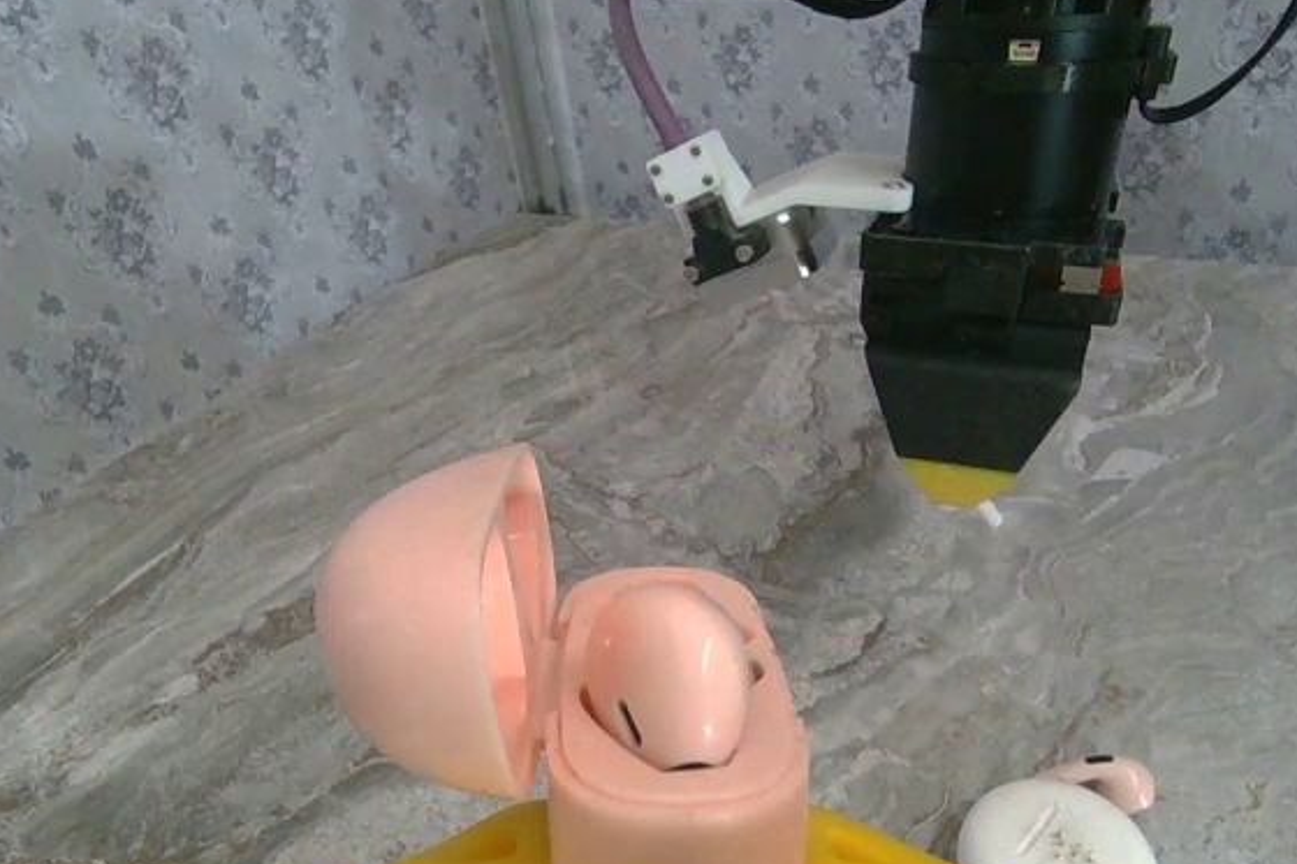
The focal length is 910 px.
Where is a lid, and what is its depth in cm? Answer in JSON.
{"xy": [427, 631], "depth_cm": 6.7}
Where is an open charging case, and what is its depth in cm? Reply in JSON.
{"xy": [668, 862], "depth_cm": 6.2}
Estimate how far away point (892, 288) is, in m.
0.246
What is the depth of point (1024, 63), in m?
0.223
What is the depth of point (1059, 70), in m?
0.222
